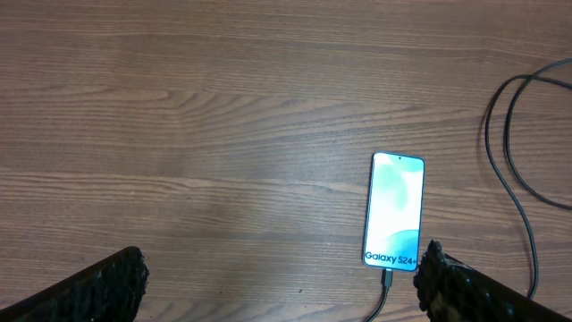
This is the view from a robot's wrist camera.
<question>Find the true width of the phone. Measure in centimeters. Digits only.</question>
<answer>8</answer>
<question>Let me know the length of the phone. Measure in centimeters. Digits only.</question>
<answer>16</answer>
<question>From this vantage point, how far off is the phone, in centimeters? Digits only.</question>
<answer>39</answer>
